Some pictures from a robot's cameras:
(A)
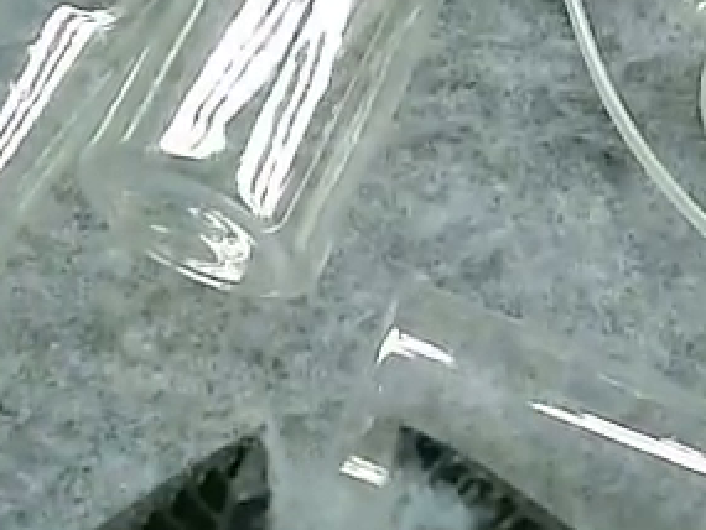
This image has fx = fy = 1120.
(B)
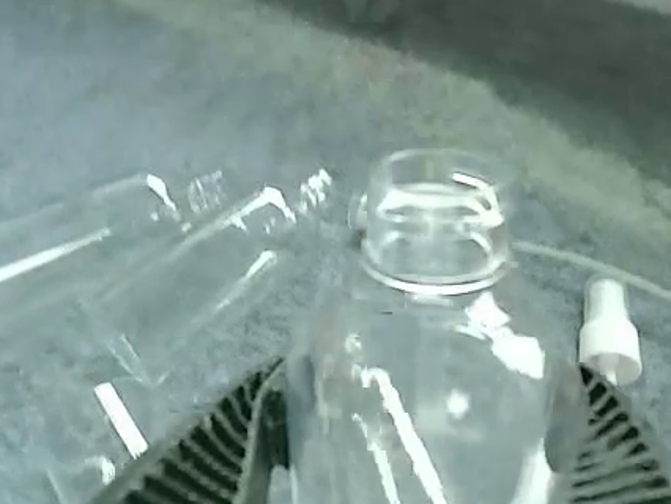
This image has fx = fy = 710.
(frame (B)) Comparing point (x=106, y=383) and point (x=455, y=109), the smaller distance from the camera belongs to point (x=106, y=383).
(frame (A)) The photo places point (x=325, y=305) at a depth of 0.199 m.
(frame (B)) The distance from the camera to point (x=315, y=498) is 0.113 m.
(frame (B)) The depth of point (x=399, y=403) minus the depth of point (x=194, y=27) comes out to -0.330 m.
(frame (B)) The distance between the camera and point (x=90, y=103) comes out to 0.395 m.
